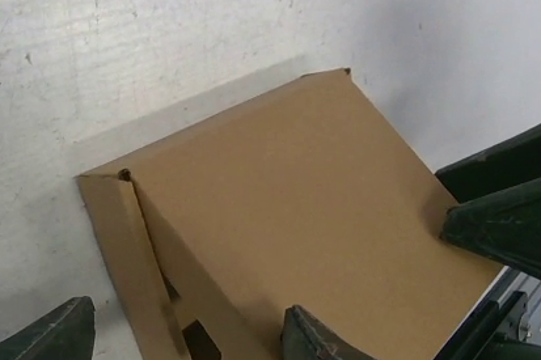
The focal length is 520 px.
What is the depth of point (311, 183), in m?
0.18
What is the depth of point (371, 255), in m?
0.18
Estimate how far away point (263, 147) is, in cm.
18.1
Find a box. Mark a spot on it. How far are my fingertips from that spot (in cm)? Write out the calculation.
Where the fingertips would meet: pixel (185, 314), depth ~ 14.9 cm
Box: pixel (291, 199), depth ~ 17.5 cm
Ahead = object depth - fingertip depth = 17.5 - 14.9 = 2.6 cm
Right of the fingertips ~ 3.5 cm
Down from the fingertips ~ -3.6 cm
Distance = sqrt(ahead**2 + right**2 + down**2) = sqrt(2.6**2 + 3.5**2 + (-3.6)**2) = 5.7 cm
